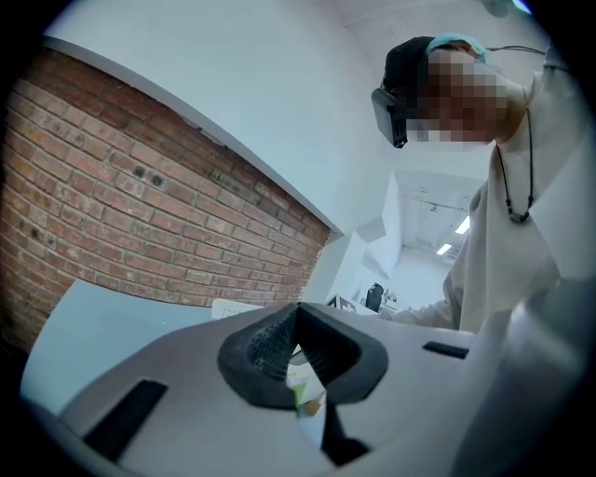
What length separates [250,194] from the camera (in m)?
0.600

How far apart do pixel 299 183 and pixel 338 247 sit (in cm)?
61.3

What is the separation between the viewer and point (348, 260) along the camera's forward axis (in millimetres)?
1027

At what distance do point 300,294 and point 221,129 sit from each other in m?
1.108

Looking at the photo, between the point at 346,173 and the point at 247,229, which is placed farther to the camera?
the point at 346,173

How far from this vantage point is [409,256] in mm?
3926

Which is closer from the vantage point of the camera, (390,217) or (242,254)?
(242,254)

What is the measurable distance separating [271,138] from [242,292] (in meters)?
0.734

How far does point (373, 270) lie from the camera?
255.8 cm

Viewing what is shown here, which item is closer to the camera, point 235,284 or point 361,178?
point 235,284

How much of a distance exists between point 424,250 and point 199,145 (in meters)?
5.673

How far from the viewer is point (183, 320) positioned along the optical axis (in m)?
0.475

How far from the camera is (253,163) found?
1.604ft

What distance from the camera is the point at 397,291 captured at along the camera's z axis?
384.6 centimetres

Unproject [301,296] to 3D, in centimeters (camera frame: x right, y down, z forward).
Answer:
(4.5, 49.8, 107.5)

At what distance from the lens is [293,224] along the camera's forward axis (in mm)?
829

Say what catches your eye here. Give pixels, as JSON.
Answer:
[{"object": "brick wall", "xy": [140, 224]}]

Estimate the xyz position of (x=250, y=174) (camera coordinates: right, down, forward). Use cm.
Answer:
(-20.0, -26.4, 57.3)
